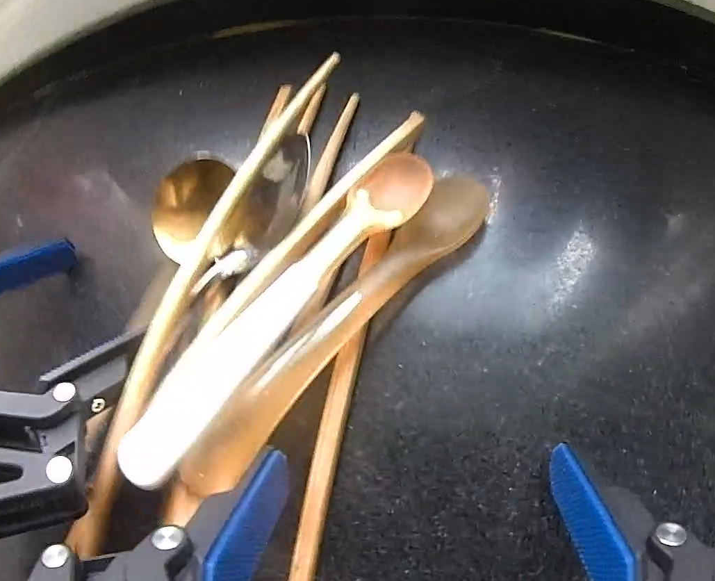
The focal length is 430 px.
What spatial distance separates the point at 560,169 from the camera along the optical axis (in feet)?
0.520

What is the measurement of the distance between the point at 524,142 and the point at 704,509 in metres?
0.164

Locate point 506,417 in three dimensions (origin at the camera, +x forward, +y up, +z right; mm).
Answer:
(125, -40, 47)

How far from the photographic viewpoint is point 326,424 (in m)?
0.130

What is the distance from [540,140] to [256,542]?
181mm

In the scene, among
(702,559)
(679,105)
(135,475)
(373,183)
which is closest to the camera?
(702,559)

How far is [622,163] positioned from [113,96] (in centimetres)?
32.0

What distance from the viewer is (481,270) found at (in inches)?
5.78

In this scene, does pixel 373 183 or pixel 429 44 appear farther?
pixel 429 44

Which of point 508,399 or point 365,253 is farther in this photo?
point 365,253

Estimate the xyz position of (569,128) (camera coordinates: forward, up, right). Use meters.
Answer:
(0.167, 0.077, 0.092)

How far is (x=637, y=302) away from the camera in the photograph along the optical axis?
0.131 m

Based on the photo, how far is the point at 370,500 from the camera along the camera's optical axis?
0.404ft

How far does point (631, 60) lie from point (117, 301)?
0.297 meters

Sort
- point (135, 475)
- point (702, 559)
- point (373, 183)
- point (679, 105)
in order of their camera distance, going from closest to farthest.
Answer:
point (702, 559)
point (135, 475)
point (373, 183)
point (679, 105)

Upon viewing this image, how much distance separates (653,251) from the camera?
5.41 inches

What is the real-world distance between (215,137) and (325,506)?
0.178m

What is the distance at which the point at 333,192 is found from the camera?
0.150 meters

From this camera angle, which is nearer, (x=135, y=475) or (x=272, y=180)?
(x=135, y=475)

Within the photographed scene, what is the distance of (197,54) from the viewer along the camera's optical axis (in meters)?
0.245

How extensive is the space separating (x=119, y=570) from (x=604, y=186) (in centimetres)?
20.3

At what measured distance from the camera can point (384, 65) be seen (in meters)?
0.201

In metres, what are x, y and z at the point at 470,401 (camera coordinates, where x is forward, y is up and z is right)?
(0.130, -0.035, 0.036)
